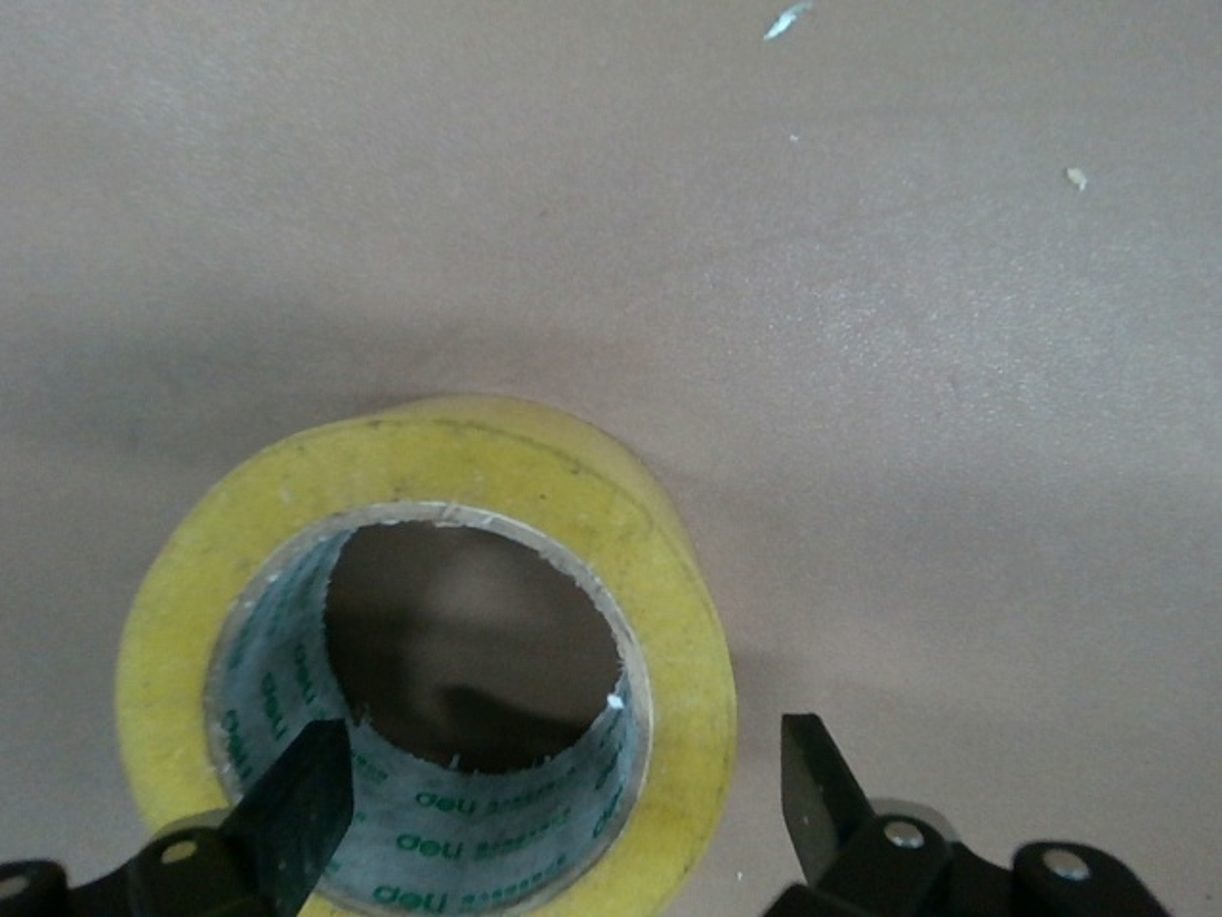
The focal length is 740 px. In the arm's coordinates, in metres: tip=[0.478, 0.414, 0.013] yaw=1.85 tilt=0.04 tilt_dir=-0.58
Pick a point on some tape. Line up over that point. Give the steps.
Tape: pixel (600, 830)
Spot straight below the gripper: (569, 717)
Error right in the picture ≈ 0.008 m
Error up in the picture ≈ -0.003 m
Picture right, in the arm's axes = (cos(yaw), sin(yaw)) = (cos(1.85), sin(1.85)) = (-0.276, 0.961)
Picture up, in the arm's axes = (-sin(yaw), cos(yaw)) = (-0.961, -0.276)
Move = error right × picture right + error up × picture up = 0.008 × (-0.276, 0.961) + (-0.003) × (-0.961, -0.276) = (0.001, 0.009) m
Target = tip + move = (0.478, 0.414) + (0.001, 0.009) = (0.479, 0.423) m
Distance to move = √(0.001² + 0.009²) = 0.009 m
Lined up before moving (within 0.02 m)? 0.009 < 0.02, so yes
